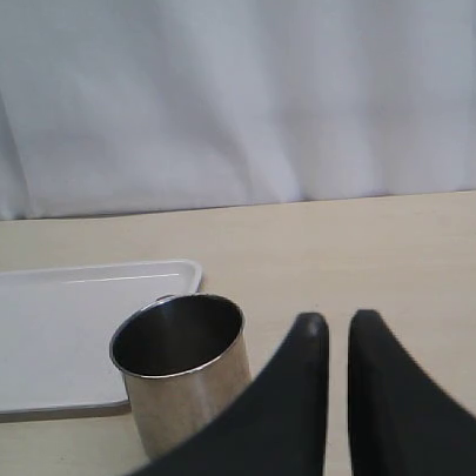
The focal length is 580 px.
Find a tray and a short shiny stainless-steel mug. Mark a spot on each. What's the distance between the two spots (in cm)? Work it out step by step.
Tray: pixel (26, 333), depth ≈ 51.7 cm
Short shiny stainless-steel mug: pixel (180, 350), depth ≈ 40.9 cm
Offset across the image ≈ 16.1 cm
Depth offset = 51.7 - 40.9 = 10.8 cm
Distance = √(offset across the image² + depth offset²) = √(16.1² + 10.8²) = 19.4 cm
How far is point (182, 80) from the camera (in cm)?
66.0
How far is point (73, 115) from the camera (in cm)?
68.6
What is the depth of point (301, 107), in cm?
66.9
